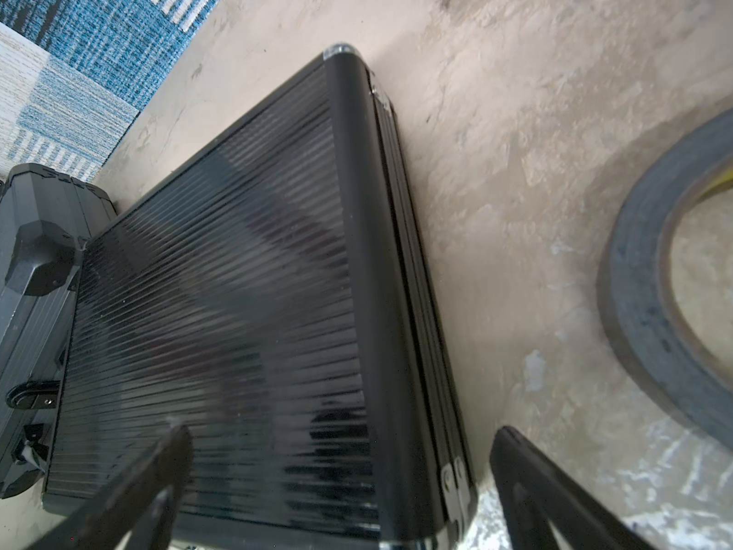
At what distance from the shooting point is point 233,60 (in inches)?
12.83

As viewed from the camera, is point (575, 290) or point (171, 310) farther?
point (171, 310)

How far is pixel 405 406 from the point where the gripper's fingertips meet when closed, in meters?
0.024

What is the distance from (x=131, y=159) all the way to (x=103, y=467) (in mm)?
395

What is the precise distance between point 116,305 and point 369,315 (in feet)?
0.729

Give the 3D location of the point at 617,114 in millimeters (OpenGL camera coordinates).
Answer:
(110, 66, -145)

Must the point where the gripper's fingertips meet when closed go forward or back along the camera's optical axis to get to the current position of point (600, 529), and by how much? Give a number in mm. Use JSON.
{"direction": "back", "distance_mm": 32}

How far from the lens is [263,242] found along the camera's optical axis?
0.514ft

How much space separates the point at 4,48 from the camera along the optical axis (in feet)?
1.172

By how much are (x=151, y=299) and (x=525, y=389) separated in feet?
0.745

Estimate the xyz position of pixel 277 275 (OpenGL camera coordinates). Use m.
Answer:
(-0.043, 0.000, -0.146)

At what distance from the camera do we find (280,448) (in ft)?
0.398

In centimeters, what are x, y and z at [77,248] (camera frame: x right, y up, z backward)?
(-27.8, 2.4, -27.6)

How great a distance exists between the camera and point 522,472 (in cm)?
8.3

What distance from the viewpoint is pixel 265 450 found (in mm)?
125

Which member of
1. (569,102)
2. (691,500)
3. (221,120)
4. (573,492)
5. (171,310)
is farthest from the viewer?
(221,120)

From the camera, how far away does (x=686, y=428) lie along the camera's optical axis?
11.7cm

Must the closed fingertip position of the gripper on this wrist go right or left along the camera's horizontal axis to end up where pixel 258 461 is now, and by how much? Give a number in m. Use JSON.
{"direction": "left", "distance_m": 0.039}

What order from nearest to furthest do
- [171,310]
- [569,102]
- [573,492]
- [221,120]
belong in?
1. [573,492]
2. [569,102]
3. [171,310]
4. [221,120]

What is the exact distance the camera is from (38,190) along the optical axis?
30.9 cm

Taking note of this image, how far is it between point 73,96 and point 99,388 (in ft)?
1.481

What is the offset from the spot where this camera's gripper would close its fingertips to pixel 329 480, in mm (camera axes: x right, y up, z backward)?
(-7, -17, -13)

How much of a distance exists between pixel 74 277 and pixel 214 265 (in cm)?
21.4

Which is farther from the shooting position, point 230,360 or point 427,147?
point 427,147

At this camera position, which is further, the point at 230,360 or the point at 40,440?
the point at 40,440

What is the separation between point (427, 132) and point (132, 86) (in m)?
0.496

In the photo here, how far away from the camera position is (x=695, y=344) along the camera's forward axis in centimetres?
9.7
